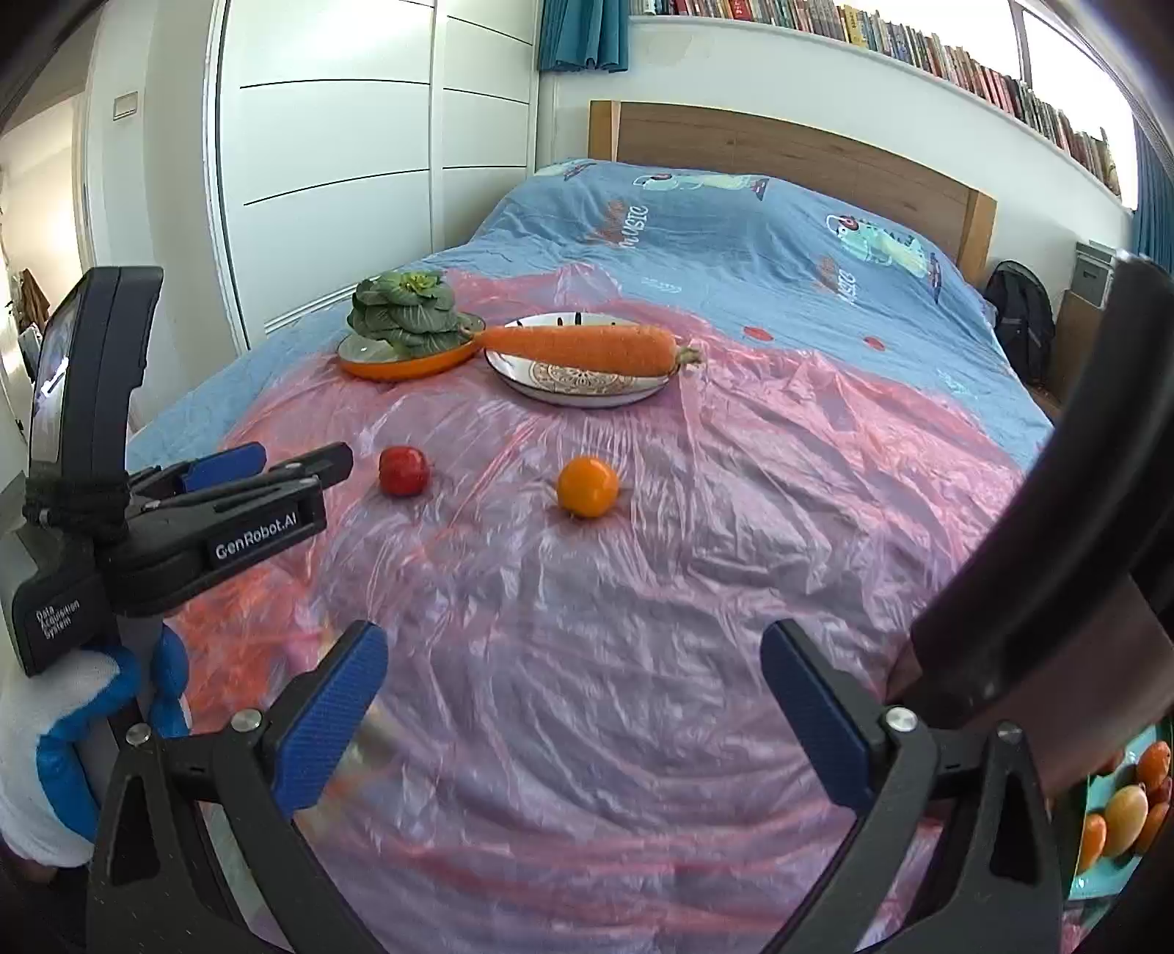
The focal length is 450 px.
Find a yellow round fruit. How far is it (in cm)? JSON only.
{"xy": [588, 485], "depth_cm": 27.0}
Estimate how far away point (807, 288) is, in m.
0.80
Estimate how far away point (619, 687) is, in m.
0.20
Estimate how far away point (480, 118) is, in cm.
113.4
